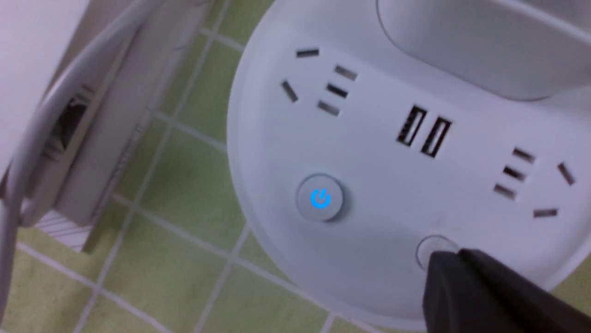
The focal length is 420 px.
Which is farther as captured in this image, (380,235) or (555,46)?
(380,235)

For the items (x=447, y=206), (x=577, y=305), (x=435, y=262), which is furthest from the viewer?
(x=577, y=305)

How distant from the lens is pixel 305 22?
0.144m

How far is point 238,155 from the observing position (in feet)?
0.495

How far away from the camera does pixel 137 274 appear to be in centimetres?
18.2

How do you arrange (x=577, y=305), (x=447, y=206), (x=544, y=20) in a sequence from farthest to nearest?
(x=577, y=305) > (x=447, y=206) > (x=544, y=20)

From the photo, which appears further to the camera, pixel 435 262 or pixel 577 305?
pixel 577 305

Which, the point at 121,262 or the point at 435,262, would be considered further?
the point at 121,262

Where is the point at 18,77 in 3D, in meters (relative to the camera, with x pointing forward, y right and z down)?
(0.144, -0.096, -0.032)

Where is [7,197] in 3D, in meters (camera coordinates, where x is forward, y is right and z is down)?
(0.147, -0.101, 0.009)

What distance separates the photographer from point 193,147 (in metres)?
0.179

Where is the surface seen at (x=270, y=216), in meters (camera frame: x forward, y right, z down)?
(0.148, -0.009, 0.016)

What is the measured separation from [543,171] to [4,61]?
0.187 m

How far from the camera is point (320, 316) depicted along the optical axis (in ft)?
0.579

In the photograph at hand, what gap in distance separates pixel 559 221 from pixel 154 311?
0.160m

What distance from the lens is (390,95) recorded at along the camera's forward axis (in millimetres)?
142

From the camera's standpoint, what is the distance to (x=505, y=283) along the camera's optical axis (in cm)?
9.9

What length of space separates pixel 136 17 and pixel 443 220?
0.127 meters

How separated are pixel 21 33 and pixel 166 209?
0.083 metres

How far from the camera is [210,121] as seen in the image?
0.178m

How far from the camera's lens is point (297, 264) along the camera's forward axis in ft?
0.487

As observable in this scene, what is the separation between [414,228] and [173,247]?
0.101 meters
